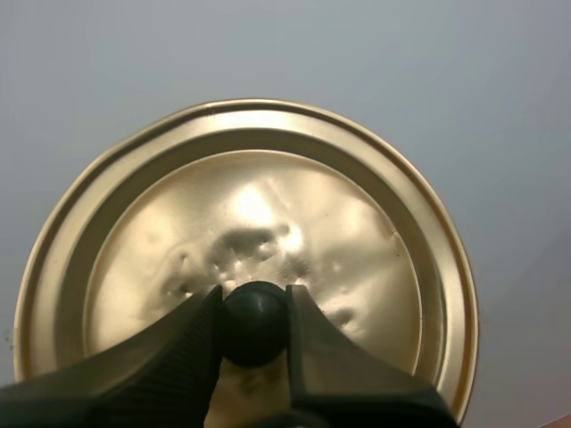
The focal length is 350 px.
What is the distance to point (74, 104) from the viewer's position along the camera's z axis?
0.252 m

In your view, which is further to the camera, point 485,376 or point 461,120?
point 485,376

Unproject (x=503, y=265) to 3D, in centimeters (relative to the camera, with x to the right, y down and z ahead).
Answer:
(23.5, 5.9, 38.0)

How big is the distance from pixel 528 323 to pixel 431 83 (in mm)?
343

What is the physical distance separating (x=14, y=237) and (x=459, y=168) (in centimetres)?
37.6

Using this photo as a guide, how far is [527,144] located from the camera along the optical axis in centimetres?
32.6

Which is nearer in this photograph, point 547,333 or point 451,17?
point 451,17

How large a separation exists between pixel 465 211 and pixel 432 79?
0.134 metres

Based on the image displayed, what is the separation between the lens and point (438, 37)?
0.922 ft

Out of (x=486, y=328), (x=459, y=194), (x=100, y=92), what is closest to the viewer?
(x=100, y=92)

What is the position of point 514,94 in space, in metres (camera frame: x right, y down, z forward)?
(0.196, -0.103, 0.302)

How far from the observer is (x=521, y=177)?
340 millimetres

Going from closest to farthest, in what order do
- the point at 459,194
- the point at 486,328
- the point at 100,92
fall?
the point at 100,92
the point at 459,194
the point at 486,328

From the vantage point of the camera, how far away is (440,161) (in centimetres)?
31.2

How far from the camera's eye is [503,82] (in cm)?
29.6

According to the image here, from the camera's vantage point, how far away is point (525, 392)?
1.621 feet

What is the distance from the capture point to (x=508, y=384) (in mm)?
478

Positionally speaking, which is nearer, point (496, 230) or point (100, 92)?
point (100, 92)

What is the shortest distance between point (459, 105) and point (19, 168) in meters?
0.352

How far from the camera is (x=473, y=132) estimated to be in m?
0.308

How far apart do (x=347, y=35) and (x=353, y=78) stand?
0.035 meters

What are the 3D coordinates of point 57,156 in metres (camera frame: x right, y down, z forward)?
(-0.173, -0.041, 0.253)

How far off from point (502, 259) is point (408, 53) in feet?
0.812
